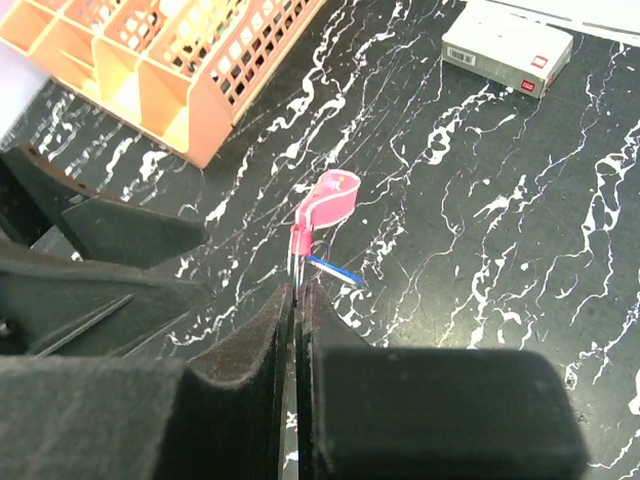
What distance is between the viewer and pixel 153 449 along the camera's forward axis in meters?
0.03

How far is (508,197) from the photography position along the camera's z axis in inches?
15.33

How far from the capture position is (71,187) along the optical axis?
0.778 feet

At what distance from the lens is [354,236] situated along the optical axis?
0.41 metres

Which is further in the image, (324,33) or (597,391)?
(324,33)

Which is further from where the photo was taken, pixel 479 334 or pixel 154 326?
pixel 479 334

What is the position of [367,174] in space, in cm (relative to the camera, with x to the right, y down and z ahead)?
(5.1, -6.9, 43.1)

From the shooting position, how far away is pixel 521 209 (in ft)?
1.26

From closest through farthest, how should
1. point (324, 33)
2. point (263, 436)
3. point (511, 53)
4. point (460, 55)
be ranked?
1. point (263, 436)
2. point (511, 53)
3. point (460, 55)
4. point (324, 33)

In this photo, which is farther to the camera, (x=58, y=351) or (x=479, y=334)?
(x=479, y=334)

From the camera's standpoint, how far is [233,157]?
1.573 ft

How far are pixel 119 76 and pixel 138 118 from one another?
6.7cm

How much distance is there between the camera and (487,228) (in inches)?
15.18

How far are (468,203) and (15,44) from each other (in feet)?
1.93

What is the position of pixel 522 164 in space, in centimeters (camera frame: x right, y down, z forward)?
(19.9, -7.4, 39.5)

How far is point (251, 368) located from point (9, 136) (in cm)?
70.1

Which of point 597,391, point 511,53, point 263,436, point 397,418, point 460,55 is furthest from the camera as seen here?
point 460,55

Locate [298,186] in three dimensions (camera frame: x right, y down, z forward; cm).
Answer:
(-2.3, -5.9, 44.7)

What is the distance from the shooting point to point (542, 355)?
343 millimetres

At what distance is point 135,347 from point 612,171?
420mm

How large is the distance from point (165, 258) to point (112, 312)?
9.7cm

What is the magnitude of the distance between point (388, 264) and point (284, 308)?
0.29 metres

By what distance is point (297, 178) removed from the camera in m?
0.45
